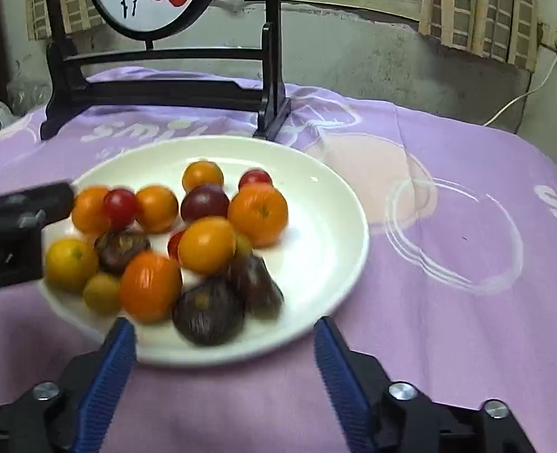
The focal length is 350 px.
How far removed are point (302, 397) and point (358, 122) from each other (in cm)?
36.8

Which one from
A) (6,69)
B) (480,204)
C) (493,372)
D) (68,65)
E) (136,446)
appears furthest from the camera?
(6,69)

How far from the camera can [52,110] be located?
0.439 m

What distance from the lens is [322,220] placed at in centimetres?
28.8

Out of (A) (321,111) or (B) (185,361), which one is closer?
(B) (185,361)

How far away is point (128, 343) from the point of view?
3.92 inches

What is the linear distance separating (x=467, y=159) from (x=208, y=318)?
37.3 centimetres

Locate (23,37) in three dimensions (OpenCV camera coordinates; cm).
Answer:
(-106.8, -85.2, 103.2)

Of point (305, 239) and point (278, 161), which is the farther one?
point (278, 161)

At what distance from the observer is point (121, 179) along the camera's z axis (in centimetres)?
31.4

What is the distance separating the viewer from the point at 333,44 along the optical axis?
35.99 inches

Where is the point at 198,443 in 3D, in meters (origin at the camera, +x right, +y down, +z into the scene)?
(-0.039, 0.117, 0.156)

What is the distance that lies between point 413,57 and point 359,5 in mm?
213

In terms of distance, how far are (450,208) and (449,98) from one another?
31.33 inches

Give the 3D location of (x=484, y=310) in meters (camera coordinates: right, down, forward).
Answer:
(0.160, 0.061, 0.226)

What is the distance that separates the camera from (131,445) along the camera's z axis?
14.9 centimetres

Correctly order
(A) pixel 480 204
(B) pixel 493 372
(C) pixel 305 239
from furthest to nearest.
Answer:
(A) pixel 480 204, (C) pixel 305 239, (B) pixel 493 372

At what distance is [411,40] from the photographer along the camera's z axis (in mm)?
845

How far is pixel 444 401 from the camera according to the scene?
177 millimetres

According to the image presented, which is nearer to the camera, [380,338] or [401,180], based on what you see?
[380,338]

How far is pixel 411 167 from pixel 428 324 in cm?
19.5

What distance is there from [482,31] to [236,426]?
2.937 ft

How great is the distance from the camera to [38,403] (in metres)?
0.058
